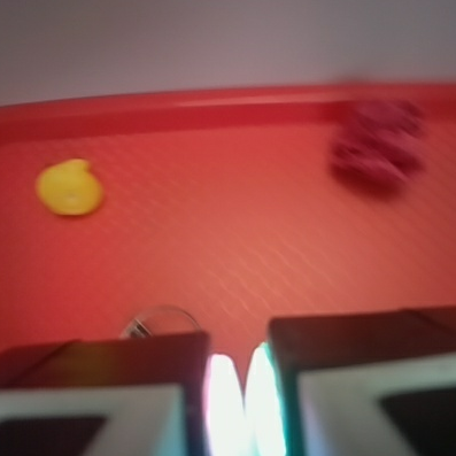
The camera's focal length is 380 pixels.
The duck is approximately 3.3 cm in width.
